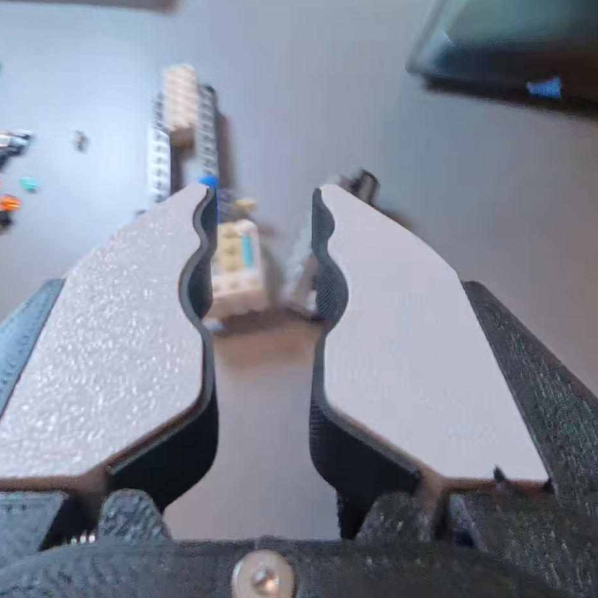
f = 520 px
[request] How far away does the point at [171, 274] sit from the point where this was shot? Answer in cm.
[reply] about 9.4 cm
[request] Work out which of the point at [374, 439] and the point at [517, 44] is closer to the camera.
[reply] the point at [374, 439]
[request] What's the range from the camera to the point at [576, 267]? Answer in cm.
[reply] about 20.9 cm
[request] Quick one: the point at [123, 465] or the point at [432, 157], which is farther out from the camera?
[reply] the point at [432, 157]
